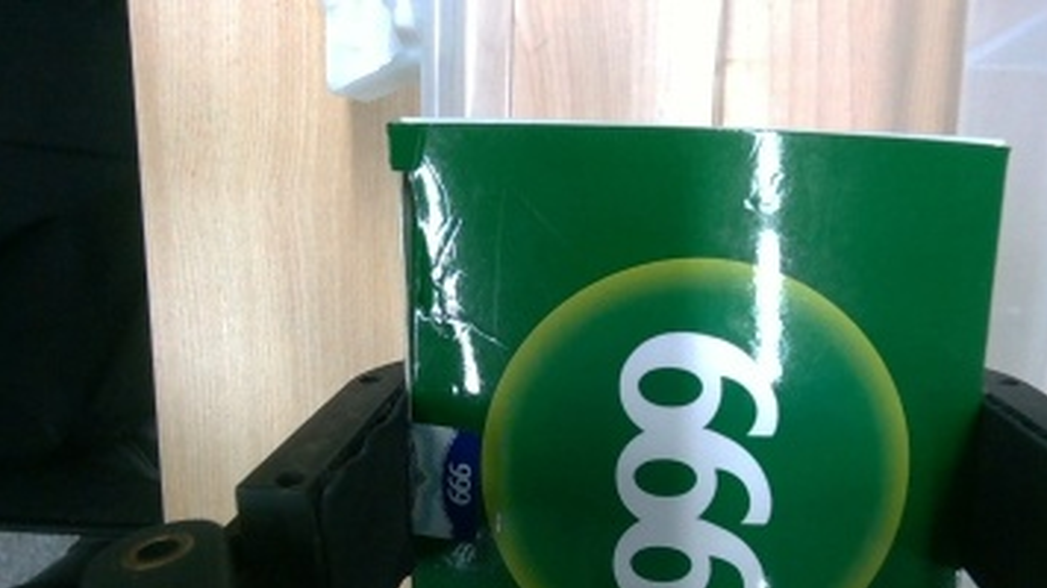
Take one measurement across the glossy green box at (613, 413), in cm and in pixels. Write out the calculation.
Real size ~ 7.3 cm
Endpoints: (413, 413), (974, 413)
Size in the image = 974 - 413 = 561 px
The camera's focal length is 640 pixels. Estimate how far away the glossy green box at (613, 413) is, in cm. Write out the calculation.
Depth = focal length * real size / size in the image = 640 * 7.3 / 561 = 8.3 cm
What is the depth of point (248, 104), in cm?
23.0
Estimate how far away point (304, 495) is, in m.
0.062
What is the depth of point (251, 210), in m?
0.234
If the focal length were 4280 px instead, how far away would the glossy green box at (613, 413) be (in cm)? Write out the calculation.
Depth = focal length * real size / size in the image = 4280 * 7.3 / 561 = 55.7 cm
